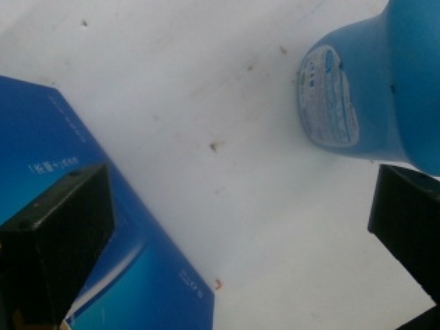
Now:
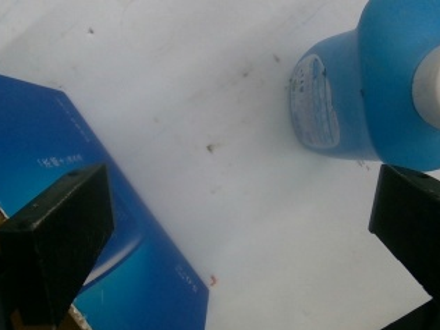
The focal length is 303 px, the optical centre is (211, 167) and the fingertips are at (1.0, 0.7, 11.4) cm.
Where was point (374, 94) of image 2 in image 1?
[408, 90]
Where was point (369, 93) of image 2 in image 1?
[402, 89]
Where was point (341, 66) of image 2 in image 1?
[363, 58]
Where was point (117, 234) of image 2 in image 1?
[118, 236]
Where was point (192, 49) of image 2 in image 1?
[193, 41]
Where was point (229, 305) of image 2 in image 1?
[235, 310]
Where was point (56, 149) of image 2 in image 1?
[49, 152]
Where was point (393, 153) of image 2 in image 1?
[426, 155]
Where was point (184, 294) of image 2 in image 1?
[189, 300]
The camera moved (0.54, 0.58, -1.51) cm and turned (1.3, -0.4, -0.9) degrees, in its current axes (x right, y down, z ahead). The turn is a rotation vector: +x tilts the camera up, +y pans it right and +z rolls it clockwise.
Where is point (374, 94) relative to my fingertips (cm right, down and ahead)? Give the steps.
Match in image 1: (408, 90)
Lens distortion: small
Without the rotation = (408, 90) rotated by (-1.3, 0.4, 0.9) degrees = (411, 100)
Disparity in x = 411 - 374 = 37 px
Pixels from centre = 411 - 211 = 200 px
Depth = (focal length * move right - pixels from centre * move ahead) / disparity = (303 * 0.54 - 200 * (-1.51)) / 37 = (163.62 - (-302)) / 37 = 465.62 / 37 = 12.6 cm
Right of the camera = (x - centre x) * depth / focal length = (374 - 211) * 12.6 / 303 = 6.8 cm
Down from the camera = (y - centre y) * depth / focal length = (94 - 167) * 12.6 / 303 = -3.0 cm
From the fingertips = (right, down, depth) - fingertips = (6.8, -3.0, 12.6) - (1.0, 0.7, 11.4) = (5.8, -3.7, 1.2) cm
Would closing now pinch that exact spot? no
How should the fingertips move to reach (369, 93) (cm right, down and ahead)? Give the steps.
Match in image 1: (402, 89)
Lens distortion: small
Without the rotation = (402, 89) rotated by (-1.3, 0.4, 0.9) degrees = (405, 99)
Disparity in x = 405 - 369 = 36 px
Pixels from centre = 405 - 211 = 194 px
Depth = (focal length * move right - pixels from centre * move ahead) / disparity = (303 * 0.54 - 194 * (-1.51)) / 36 = (163.62 - (-292.94)) / 36 = 456.56 / 36 = 12.7 cm
Right of the camera = (x - centre x) * depth / focal length = (369 - 211) * 12.7 / 303 = 6.6 cm
Down from the camera = (y - centre y) * depth / focal length = (93 - 167) * 12.7 / 303 = -3.1 cm
From the fingertips = (right, down, depth) - fingertips = (6.6, -3.1, 12.7) - (1.0, 0.7, 11.4) = (5.6, -3.8, 1.3) cm
Would closing now pinch that exact spot? no
